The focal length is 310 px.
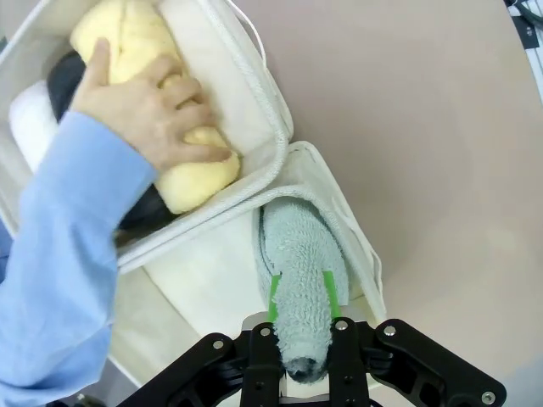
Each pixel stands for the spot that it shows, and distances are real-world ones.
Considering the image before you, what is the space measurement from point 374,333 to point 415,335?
0.60 inches

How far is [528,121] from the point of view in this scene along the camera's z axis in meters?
0.27

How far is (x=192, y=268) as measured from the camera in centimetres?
38.1

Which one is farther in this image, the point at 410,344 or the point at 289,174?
the point at 289,174

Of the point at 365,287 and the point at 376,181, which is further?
the point at 376,181

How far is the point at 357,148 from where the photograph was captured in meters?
0.31

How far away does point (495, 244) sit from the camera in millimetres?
329

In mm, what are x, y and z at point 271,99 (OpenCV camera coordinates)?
(1, -66, 181)

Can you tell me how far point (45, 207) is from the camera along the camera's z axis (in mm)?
171

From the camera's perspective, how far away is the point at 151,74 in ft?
0.71

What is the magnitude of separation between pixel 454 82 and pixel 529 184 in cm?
17.3

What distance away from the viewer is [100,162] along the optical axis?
0.19m

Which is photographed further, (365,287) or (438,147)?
(438,147)

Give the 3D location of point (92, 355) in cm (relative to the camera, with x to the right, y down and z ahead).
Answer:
(-15.9, 13.4, 22.1)

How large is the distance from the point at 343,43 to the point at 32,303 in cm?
35.5

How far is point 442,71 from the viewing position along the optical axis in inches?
10.49

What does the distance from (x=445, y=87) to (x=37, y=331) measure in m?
0.43
